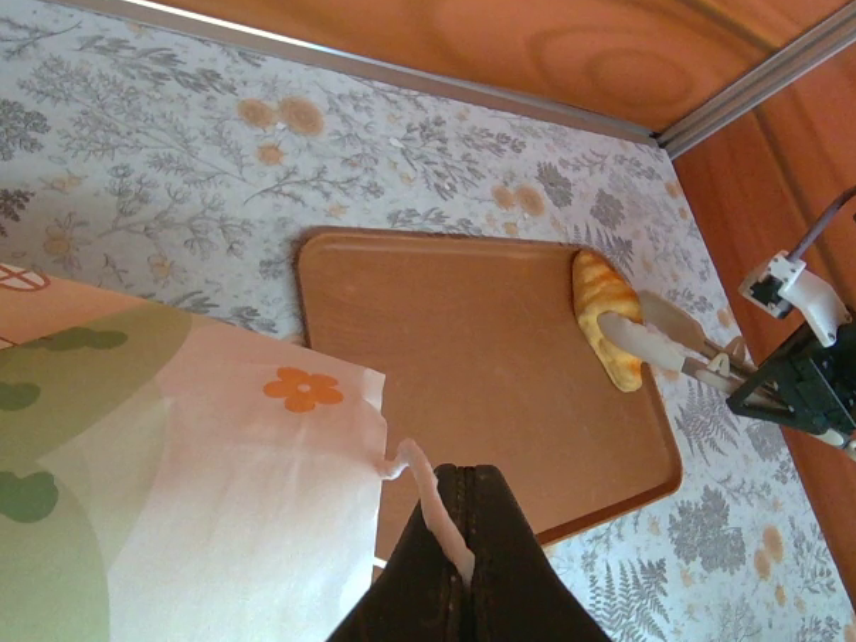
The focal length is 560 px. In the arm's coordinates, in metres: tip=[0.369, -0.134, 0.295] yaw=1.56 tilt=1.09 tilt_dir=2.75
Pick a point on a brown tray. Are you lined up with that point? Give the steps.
Brown tray: pixel (499, 383)
Going straight down, the gripper lands at: (165, 566)
Gap right in the image ≈ 0.234 m
Gap up in the image ≈ 0.154 m
Image right, in the arm's axes = (cos(yaw), sin(yaw)) = (cos(1.56), sin(1.56)) = (0.011, 1.000)
Image up, in the arm's axes = (-sin(yaw), cos(yaw)) = (-1.000, 0.011)
Move = gap right · image right + gap up · image up = 0.234 · (0.011, 1.000) + 0.154 · (-1.000, 0.011) = (-0.151, 0.236) m
Target = tip + move = (0.369, -0.134) + (-0.151, 0.236) = (0.218, 0.102) m
Length of the move = √((-0.151)² + 0.236²) = 0.280 m
Lined up (within 0.02 m)? 0.280 ≥ 0.02, so no
